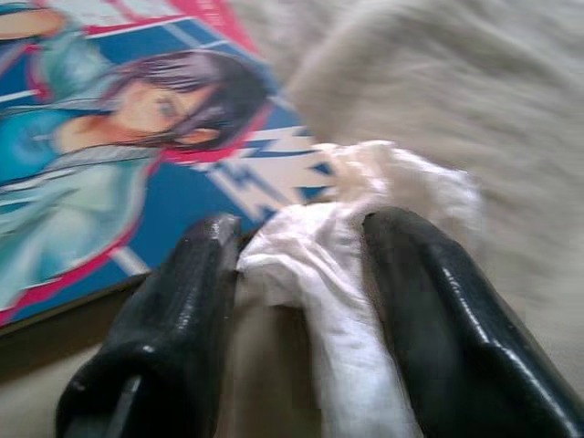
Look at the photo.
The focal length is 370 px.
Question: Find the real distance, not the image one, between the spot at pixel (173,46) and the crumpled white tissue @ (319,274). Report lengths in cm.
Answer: The spot at pixel (173,46) and the crumpled white tissue @ (319,274) sit about 10.3 cm from each other.

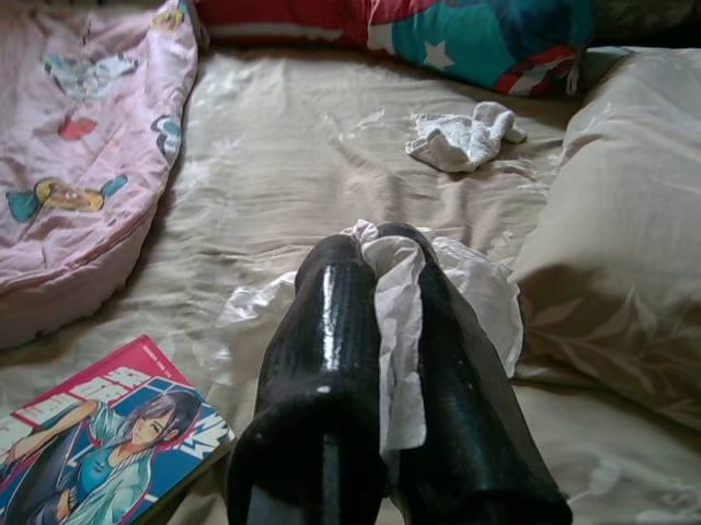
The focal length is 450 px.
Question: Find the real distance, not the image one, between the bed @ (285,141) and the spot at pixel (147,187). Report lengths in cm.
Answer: The bed @ (285,141) and the spot at pixel (147,187) sit about 23.9 cm from each other.

